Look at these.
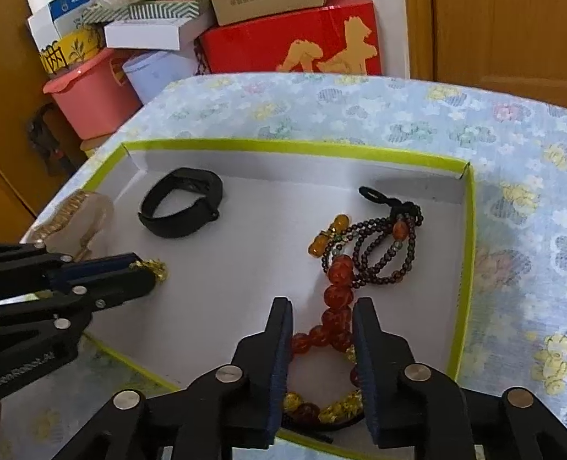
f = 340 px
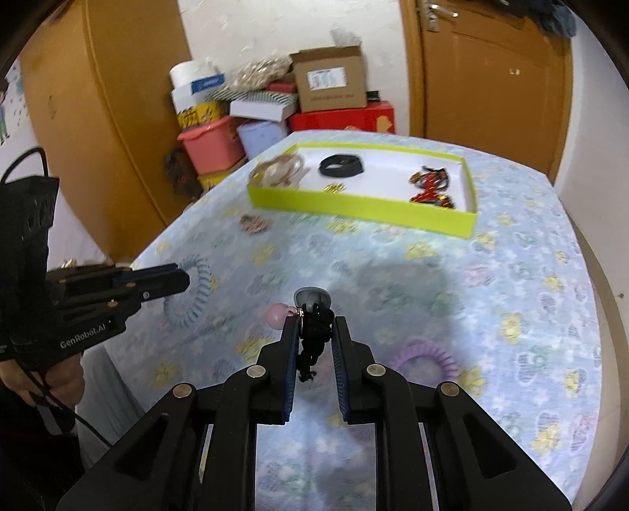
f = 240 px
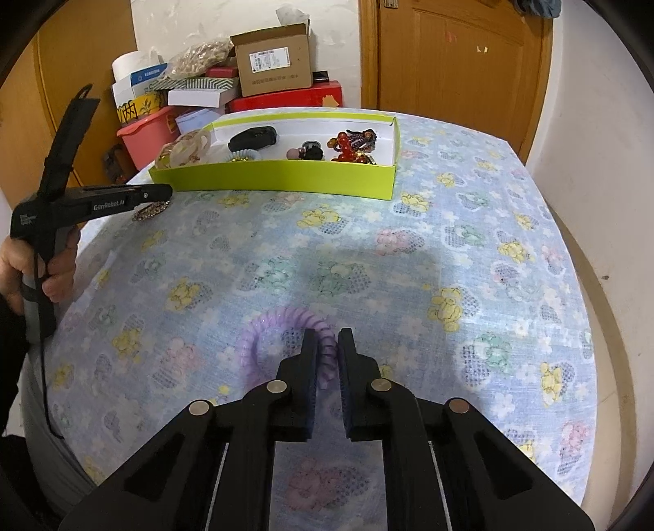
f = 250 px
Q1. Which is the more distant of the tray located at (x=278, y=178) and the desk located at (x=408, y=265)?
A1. The tray is further away.

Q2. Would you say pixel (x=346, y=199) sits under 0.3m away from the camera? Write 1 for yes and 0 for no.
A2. 1

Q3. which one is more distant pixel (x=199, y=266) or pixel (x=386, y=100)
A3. The more distant is pixel (x=386, y=100).

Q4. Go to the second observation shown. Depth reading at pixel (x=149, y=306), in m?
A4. 0.226m, roughly.

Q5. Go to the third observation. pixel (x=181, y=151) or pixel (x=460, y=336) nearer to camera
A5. That would be pixel (x=460, y=336).

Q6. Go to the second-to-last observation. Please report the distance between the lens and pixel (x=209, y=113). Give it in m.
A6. 0.726m or so.

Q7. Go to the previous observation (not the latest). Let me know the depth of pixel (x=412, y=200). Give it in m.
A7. Around 0.251m.

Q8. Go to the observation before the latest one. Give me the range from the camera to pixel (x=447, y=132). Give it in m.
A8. About 0.814m from the camera.

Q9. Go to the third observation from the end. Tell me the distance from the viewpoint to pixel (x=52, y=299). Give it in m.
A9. Approximately 0.130m.

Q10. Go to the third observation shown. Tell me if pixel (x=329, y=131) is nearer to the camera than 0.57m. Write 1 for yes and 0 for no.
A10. 1

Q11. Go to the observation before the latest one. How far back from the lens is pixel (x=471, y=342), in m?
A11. Its depth is about 0.149m.

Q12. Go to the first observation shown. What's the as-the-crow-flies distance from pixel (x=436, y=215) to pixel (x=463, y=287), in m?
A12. About 0.064m.

